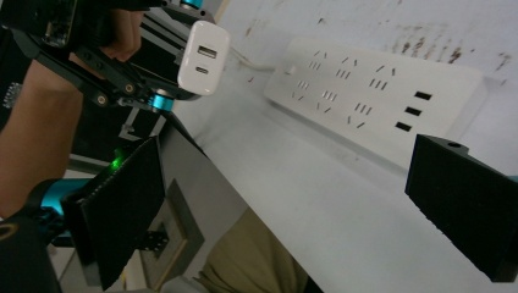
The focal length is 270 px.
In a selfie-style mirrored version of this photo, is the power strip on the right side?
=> no
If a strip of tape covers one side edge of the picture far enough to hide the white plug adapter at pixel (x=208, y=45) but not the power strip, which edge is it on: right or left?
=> left
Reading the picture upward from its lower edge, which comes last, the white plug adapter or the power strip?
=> the white plug adapter
